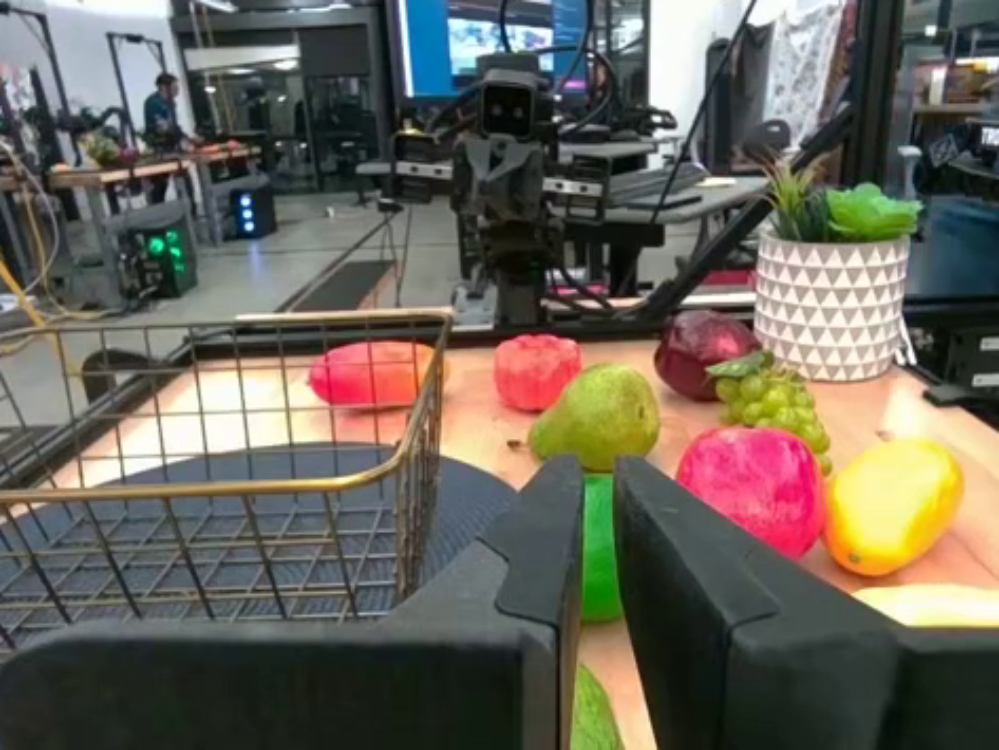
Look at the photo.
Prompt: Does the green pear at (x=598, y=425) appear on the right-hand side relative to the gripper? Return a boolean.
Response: true

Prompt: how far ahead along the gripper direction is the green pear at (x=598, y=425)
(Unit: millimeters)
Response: approximately 311mm

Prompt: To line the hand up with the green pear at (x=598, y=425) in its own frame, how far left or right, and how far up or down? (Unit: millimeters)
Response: 32mm right / 127mm down

